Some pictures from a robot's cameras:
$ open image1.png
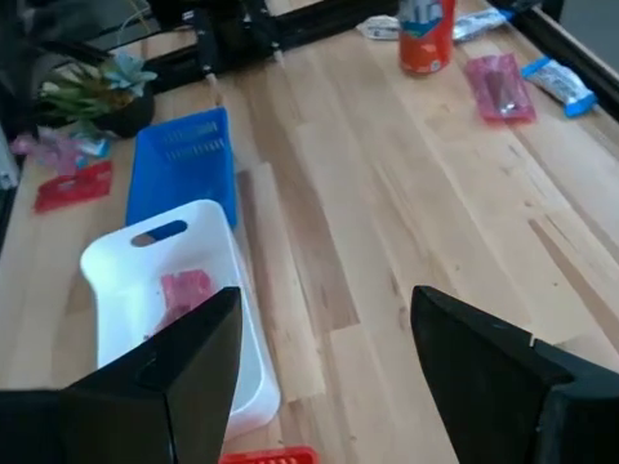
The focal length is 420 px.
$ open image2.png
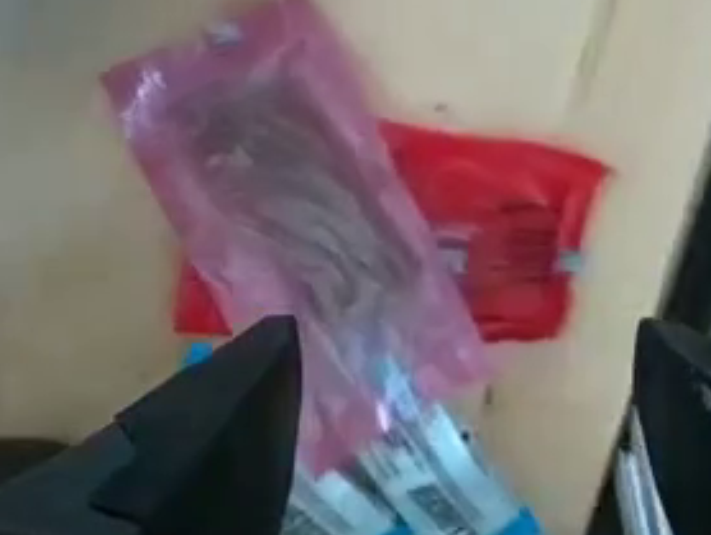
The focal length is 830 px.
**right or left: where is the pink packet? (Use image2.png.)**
Left

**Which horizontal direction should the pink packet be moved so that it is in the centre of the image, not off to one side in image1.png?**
Left

